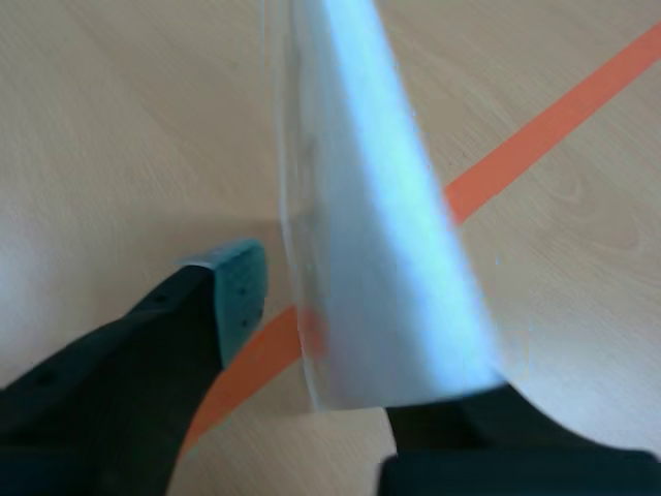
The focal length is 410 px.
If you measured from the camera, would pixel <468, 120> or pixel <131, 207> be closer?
pixel <131, 207>
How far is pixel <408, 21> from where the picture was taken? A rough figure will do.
about 27 centimetres
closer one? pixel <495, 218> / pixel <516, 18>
pixel <495, 218>
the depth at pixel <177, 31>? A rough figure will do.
about 26 centimetres
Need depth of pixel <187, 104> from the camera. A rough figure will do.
about 23 centimetres
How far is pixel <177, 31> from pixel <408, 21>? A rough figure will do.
about 15 centimetres
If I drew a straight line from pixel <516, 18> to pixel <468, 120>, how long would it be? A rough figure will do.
about 11 centimetres
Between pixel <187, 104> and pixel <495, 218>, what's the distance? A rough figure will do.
about 18 centimetres
